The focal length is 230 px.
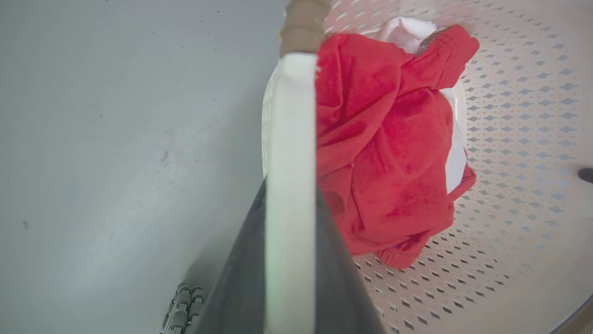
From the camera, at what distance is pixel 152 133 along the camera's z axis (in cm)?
36.1
